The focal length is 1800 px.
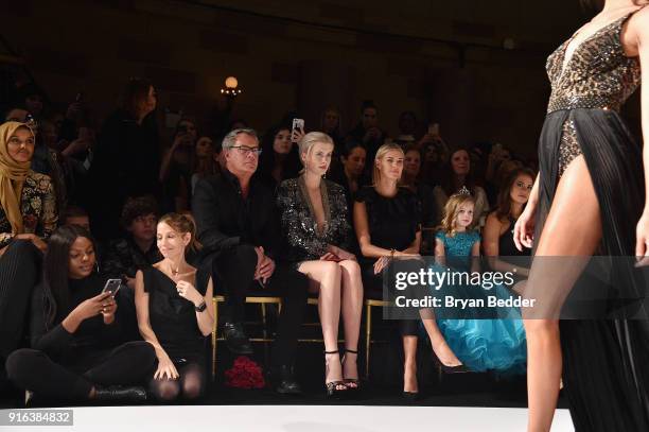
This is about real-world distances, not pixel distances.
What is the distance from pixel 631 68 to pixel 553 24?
14.1 m

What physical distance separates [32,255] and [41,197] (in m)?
0.62

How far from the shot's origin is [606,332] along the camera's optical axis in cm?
451

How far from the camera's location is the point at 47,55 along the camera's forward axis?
1387 centimetres

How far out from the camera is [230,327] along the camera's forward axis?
8227mm

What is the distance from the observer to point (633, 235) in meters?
4.32

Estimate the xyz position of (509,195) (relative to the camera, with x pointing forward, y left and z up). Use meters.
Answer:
(9.42, -0.97, 0.11)

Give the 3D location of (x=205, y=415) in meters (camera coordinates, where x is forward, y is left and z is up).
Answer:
(6.70, 0.44, -0.74)

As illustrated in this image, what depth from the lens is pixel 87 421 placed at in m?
6.38

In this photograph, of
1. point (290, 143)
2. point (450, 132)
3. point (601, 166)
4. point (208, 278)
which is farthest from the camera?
point (450, 132)

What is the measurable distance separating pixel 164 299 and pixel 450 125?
934 centimetres

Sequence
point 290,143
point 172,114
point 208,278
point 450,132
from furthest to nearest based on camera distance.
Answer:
point 450,132
point 172,114
point 290,143
point 208,278

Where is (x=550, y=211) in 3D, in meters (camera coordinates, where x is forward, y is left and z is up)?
(4.33, -0.54, 0.01)

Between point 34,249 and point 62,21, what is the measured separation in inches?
266

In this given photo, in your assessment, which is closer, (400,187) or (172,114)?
(400,187)

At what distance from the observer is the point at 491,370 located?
27.1 ft

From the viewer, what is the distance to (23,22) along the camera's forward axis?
1365cm

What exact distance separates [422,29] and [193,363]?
10.2 m

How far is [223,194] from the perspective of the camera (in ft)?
28.3

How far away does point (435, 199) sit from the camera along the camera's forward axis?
10.2 meters

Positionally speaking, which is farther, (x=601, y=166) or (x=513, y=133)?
(x=513, y=133)

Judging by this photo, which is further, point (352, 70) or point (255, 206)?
point (352, 70)

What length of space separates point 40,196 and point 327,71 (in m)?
7.75
